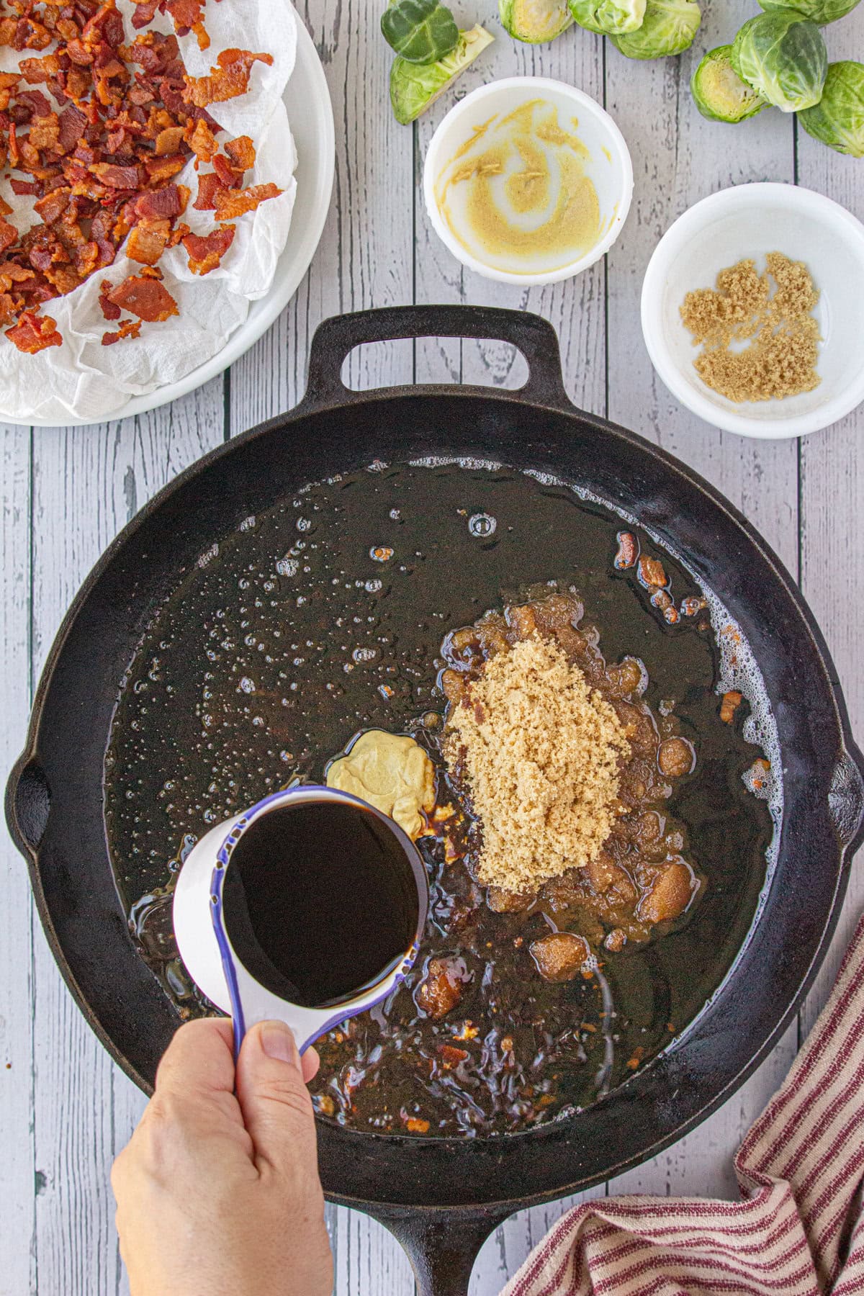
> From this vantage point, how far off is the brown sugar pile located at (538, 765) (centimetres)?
50.3 centimetres
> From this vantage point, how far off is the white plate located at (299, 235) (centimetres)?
52.0 centimetres
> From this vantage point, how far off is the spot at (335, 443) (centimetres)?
53.8 centimetres
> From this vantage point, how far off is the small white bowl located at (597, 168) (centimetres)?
53.0 centimetres
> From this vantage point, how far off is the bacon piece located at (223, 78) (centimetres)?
49.4 centimetres
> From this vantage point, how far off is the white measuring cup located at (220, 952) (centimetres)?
42.7 centimetres
